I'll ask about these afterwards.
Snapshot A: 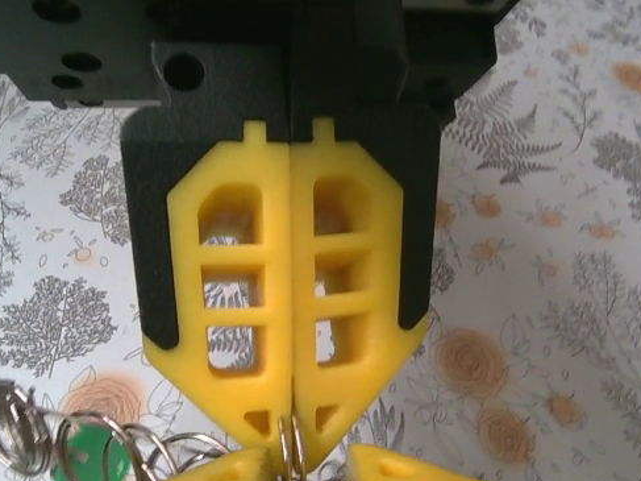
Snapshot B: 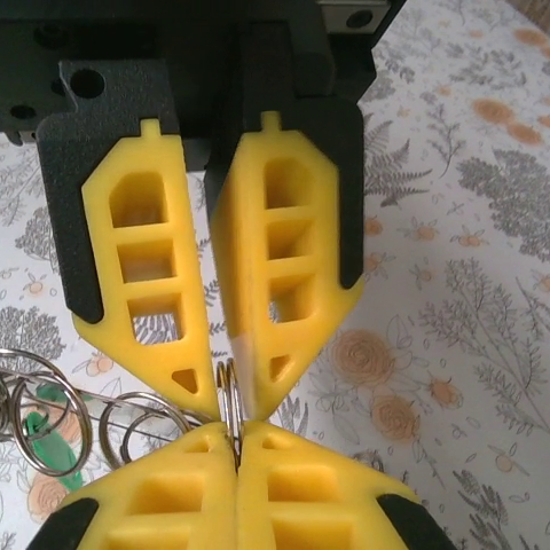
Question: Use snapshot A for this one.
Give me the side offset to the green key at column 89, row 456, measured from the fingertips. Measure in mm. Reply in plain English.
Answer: Measured left/right from the fingertips, the green key at column 89, row 456 sits 97 mm left.

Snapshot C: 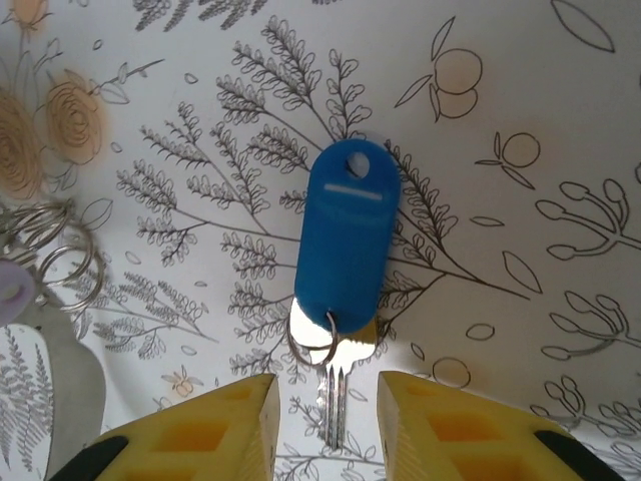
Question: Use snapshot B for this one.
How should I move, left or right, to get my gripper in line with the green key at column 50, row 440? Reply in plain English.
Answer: Relative to the gripper, the green key at column 50, row 440 is on the left.

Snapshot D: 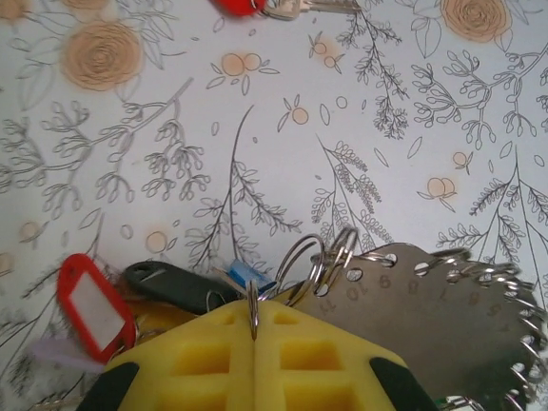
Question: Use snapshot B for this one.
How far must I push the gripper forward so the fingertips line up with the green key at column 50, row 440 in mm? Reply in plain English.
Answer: Moving straight along its axis, the tool tip reaches the level of the green key at column 50, row 440 after 124 mm.

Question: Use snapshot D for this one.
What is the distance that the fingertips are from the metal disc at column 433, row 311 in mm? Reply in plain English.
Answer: Distance from the fingertips to the metal disc at column 433, row 311: 56 mm.

